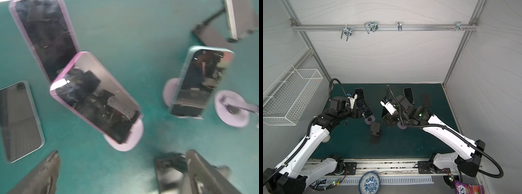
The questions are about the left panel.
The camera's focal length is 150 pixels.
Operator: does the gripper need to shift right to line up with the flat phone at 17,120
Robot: No
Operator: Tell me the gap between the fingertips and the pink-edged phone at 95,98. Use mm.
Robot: 126 millimetres
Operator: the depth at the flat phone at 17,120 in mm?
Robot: 306 millimetres
